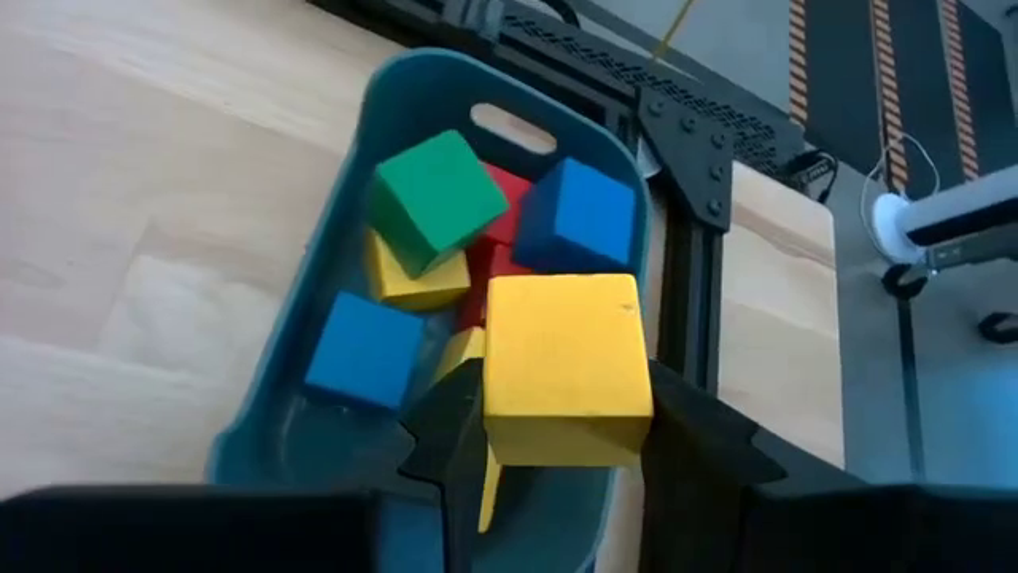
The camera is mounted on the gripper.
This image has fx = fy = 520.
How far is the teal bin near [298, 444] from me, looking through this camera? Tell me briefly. The range from the camera to the teal bin near [298, 444] is 0.165 meters.
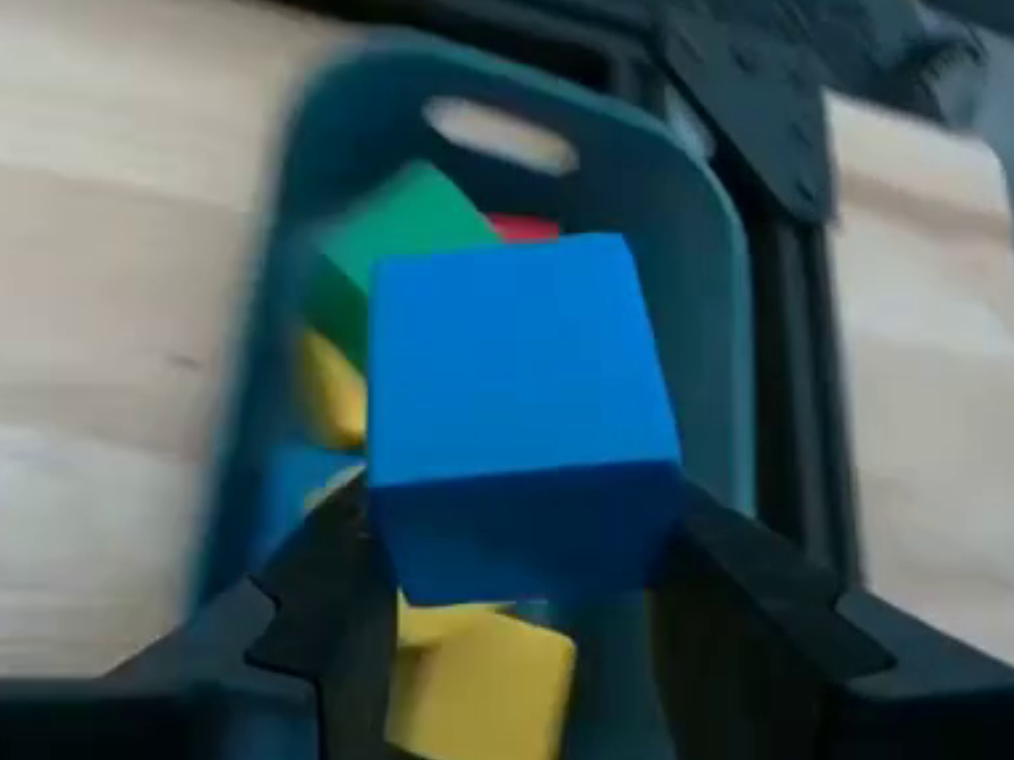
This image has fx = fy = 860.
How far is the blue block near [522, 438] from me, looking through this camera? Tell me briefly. The range from the camera to the blue block near [522, 438] is 0.082 meters.
